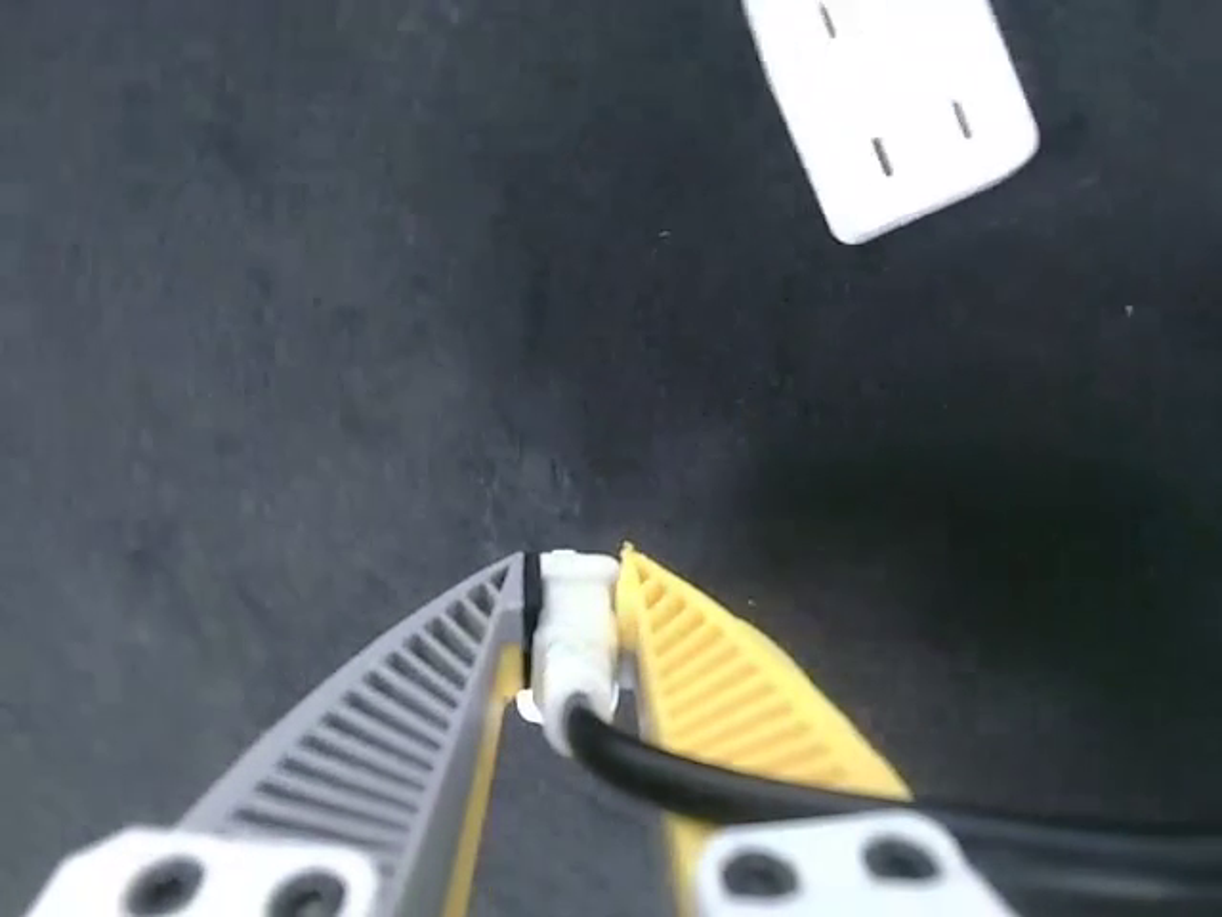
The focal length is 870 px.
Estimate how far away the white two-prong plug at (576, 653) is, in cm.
11.9
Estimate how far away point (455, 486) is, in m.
0.17
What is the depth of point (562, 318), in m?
0.16
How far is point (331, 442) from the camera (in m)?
0.17
